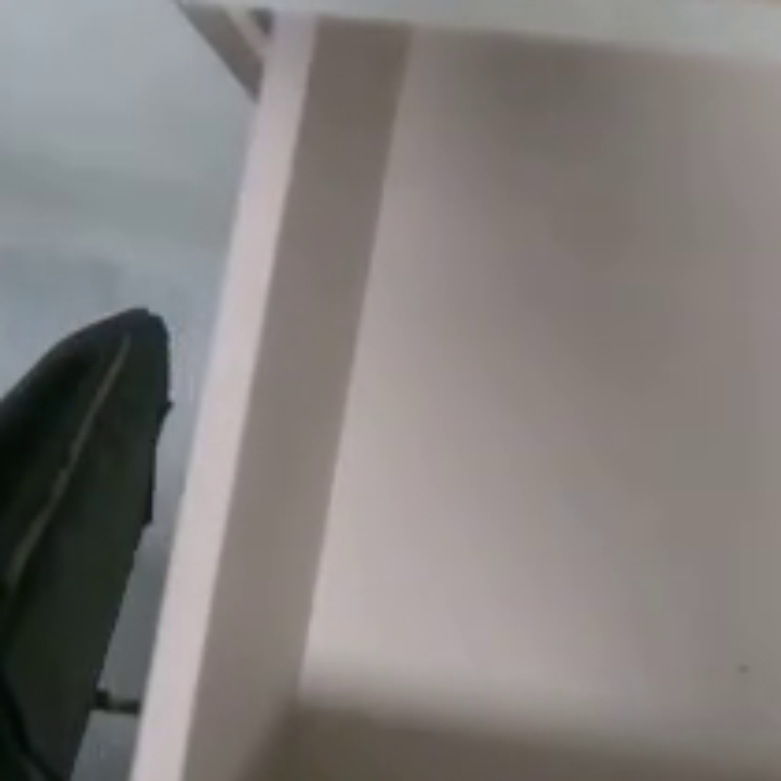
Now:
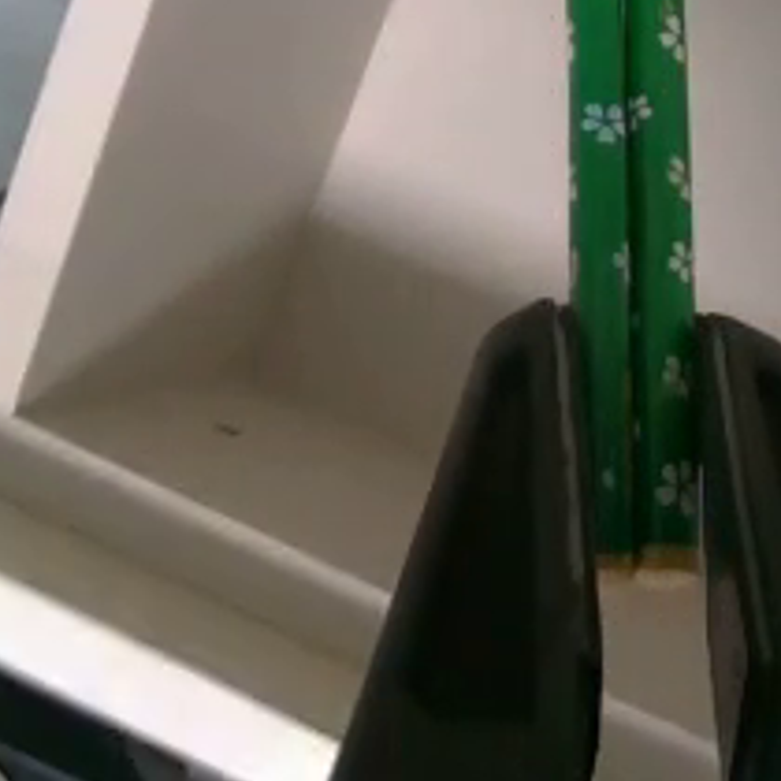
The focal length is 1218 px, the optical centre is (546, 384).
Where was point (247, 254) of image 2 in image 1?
[265, 746]
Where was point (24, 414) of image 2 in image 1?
out of view
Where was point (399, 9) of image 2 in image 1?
[330, 551]
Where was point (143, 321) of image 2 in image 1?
out of view
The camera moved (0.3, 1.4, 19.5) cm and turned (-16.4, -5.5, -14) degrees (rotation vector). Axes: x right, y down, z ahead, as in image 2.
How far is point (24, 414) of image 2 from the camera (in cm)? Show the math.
In image 1: out of view, so can't triangulate
Depth ≈ 27.4 cm
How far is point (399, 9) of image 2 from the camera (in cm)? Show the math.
In image 1: (330, 551)
Lens distortion: small
Without the rotation = (330, 551) rotated by (16.4, 5.5, 14) degrees = (456, 160)
Shift in y = 160 - 9 = 151 px
Pixels from centre = 160 - 384 = -224 px
Depth = (focal length * move down - pixels from centre * move ahead) / shift = (1218 * 1.4 - (-224) * 19.5) / 151 = (1705.2 - (-4368)) / 151 = 6073.2 / 151 = 40.2 cm
